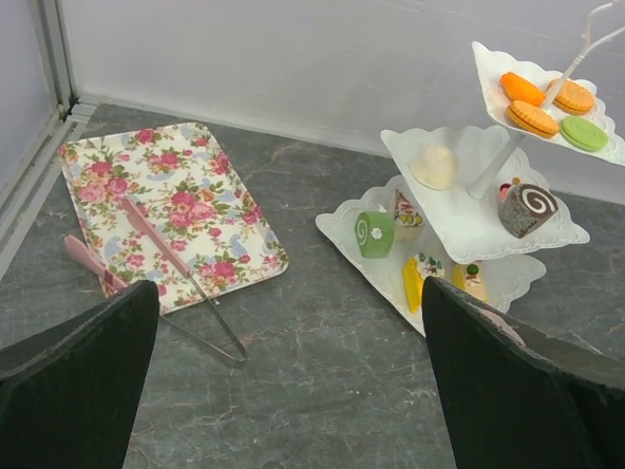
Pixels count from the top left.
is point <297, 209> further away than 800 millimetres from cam Nope.
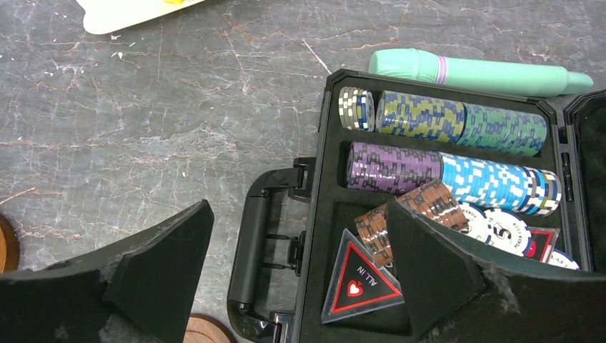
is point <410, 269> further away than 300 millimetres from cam Nope.
